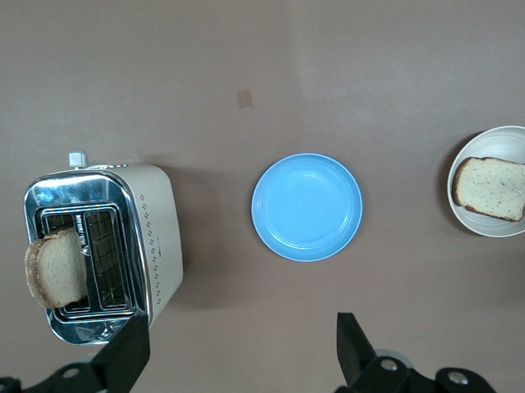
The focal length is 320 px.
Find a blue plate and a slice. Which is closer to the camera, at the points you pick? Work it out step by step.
Blue plate: pixel (307, 202), depth ≈ 58.5 cm
Slice: pixel (55, 265), depth ≈ 40.5 cm
Depths: 40.5 < 58.5
Closer to the camera: slice
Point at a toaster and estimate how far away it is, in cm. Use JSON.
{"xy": [119, 208], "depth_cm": 41.7}
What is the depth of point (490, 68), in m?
0.55
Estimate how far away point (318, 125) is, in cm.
57.3
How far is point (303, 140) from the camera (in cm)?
57.7
